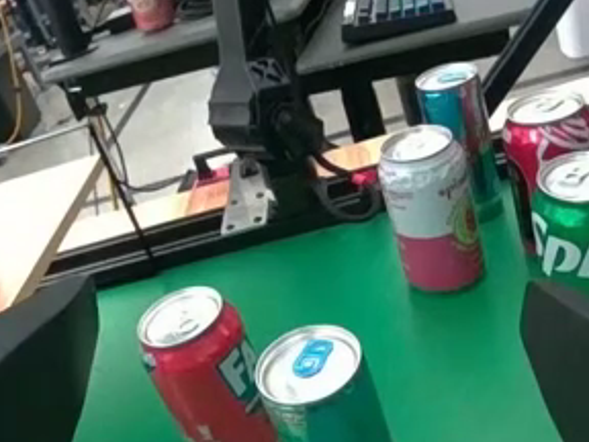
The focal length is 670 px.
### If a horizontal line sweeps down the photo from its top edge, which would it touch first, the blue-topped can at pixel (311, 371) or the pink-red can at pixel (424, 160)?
The pink-red can.

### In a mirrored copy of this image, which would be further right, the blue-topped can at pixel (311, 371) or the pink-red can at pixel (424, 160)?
The blue-topped can.

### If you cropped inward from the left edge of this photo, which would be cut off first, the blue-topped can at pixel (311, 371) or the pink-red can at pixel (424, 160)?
The blue-topped can.

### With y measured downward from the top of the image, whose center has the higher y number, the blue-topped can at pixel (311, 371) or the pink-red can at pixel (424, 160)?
The blue-topped can.

